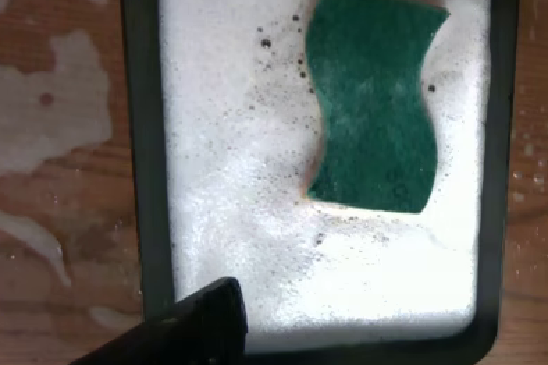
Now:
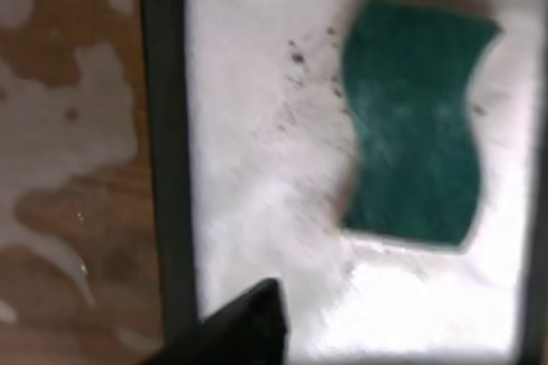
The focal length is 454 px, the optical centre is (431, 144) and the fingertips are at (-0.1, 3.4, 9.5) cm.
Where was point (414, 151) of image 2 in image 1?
[375, 125]
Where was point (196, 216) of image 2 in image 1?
[172, 193]
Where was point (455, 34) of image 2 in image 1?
[408, 18]
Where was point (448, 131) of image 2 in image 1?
[405, 107]
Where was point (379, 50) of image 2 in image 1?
[340, 33]
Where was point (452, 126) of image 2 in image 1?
[409, 101]
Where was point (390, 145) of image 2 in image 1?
[352, 120]
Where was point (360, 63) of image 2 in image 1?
[324, 44]
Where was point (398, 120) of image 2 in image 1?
[359, 97]
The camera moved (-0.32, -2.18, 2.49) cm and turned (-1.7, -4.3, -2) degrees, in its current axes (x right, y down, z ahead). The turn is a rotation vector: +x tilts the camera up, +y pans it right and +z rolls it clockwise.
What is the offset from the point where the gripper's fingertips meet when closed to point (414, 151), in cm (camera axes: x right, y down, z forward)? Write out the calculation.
Match in image 1: (375, 125)
Lens distortion: small
With the camera's turn undone = (375, 125) rotated by (1.7, 4.3, 2) degrees = (410, 110)
Disparity in y = 110 − 151 = -41 px
Pixels from centre = 110 − 144 = -34 px
Depth = (focal length × move down − pixels from centre × move ahead) / disparity = (454 × (-2.18) − (-34) × 2.49) / (-41) = (-989.72 − (-84.66)) / (-41) = -905.06 / (-41) = 22.1 cm
Right of the camera = (x − centre x) × depth / focal length = (414 − 431) × 22.1 / 454 = -0.8 cm
Down from the camera = (y − centre y) × depth / focal length = (151 − 144) × 22.1 / 454 = 0.3 cm
Offset = (right, down, depth) − fingertips = (-0.8, 0.3, 22.1) − (-0.1, 3.4, 9.5) = (-0.7, -3.1, 12.6) cm
Would closing now pinch that exact spot? no
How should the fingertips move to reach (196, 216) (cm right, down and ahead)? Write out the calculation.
Match in image 1: (172, 193)
Lens distortion: small
With the camera's turn undone = (172, 193) rotated by (1.7, 4.3, 2) degrees = (215, 170)
Disparity in y = 170 − 216 = -46 px
Pixels from centre = 170 − 144 = 26 px
Depth = (focal length × move down − pixels from centre × move ahead) / disparity = (454 × (-2.18) − 26 × 2.49) / (-46) = (-989.72 − 64.74) / (-46) = -1054.46 / (-46) = 22.9 cm
Right of the camera = (x − centre x) × depth / focal length = (196 − 431) × 22.9 / 454 = -11.9 cm
Down from the camera = (y − centre y) × depth / focal length = (216 − 144) × 22.9 / 454 = 3.6 cm
Offset = (right, down, depth) − fingertips = (-11.9, 3.6, 22.9) − (-0.1, 3.4, 9.5) = (-11.8, 0.2, 13.4) cm
Would closing now pinch that exact spot? no
